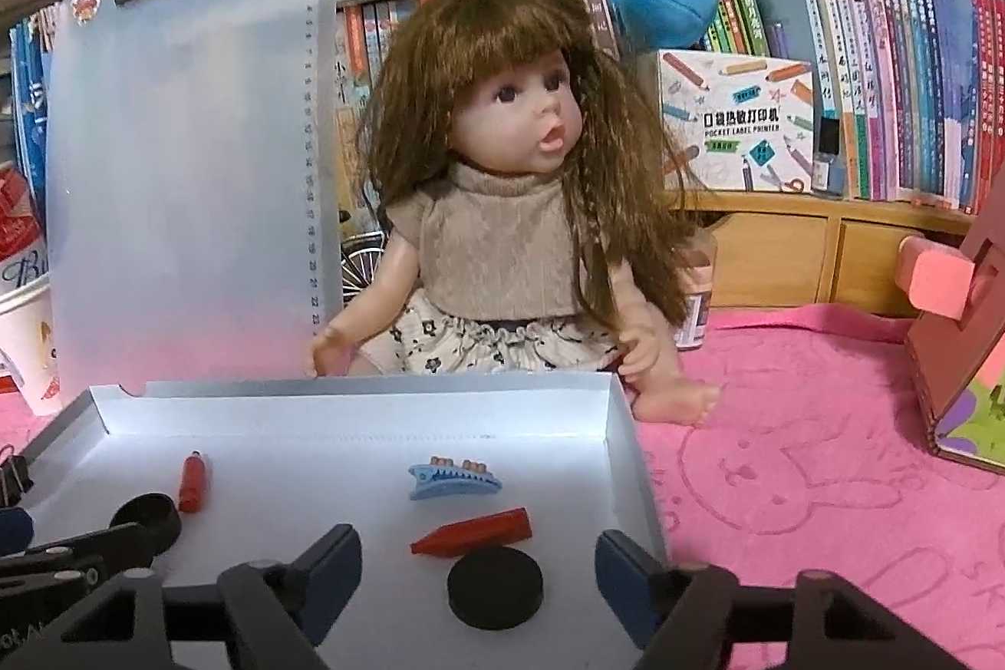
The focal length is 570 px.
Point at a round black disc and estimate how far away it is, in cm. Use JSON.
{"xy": [492, 583], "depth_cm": 19.1}
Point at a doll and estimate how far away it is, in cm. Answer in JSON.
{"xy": [535, 248], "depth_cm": 28.7}
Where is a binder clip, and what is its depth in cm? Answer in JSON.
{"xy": [6, 483], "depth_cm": 21.1}
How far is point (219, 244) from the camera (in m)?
0.309
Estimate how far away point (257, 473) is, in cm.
25.3
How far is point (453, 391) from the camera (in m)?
0.261
